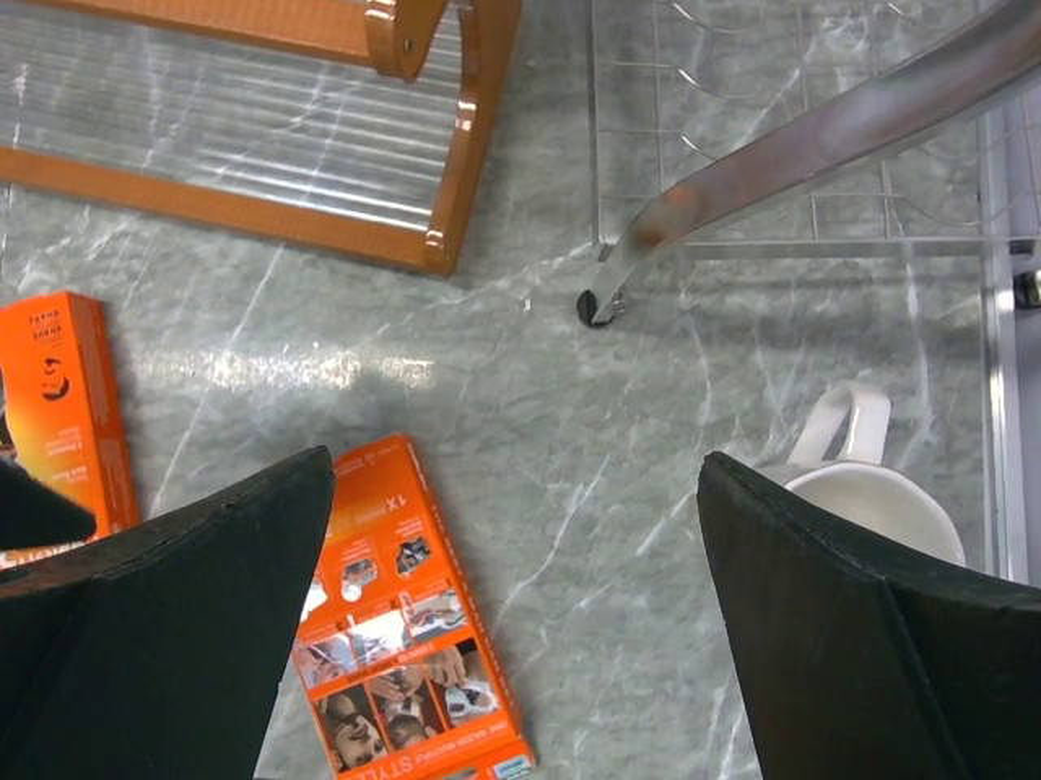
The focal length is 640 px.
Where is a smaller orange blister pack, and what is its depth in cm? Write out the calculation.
Pixel: (410, 697)
Edges: (296, 664), (473, 599)
Size in the image = √((473 − 296)² + (664 − 599)²) = 189 px
True size ≈ 10.1 cm
Depth = focal length × true size / size in the image = 640 × 10.1 / 189 = 34.2 cm
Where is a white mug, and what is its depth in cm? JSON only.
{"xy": [851, 486], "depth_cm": 25.8}
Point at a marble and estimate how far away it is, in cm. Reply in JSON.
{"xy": [565, 434], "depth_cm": 36.9}
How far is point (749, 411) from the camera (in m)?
0.364
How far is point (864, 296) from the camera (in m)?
0.367
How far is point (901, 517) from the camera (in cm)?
25.9
